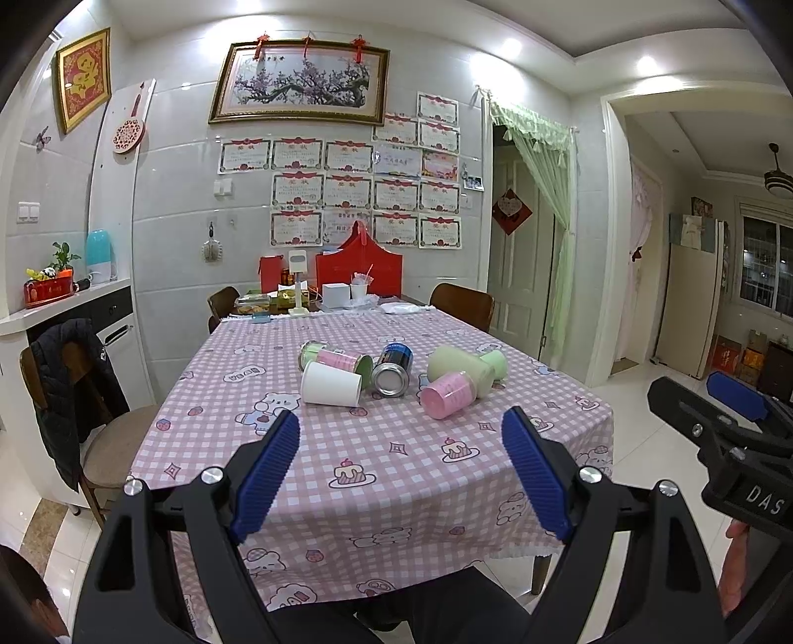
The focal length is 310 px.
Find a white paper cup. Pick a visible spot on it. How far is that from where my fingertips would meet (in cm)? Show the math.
Where the fingertips would meet: at (398, 411), depth: about 13.1 cm
White paper cup: at (326, 385), depth: about 45.7 cm
Ahead = object depth - fingertip depth = 45.7 - 13.1 = 32.6 cm
Right of the fingertips: about -11.2 cm
Down from the fingertips: about 4.8 cm
Straight-line distance = sqrt(ahead^2 + right^2 + down^2) = sqrt(32.6^2 + (-11.2)^2 + 4.8^2) = 34.8 cm
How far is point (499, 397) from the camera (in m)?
0.526
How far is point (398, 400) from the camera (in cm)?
51.2
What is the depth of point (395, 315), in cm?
110.2
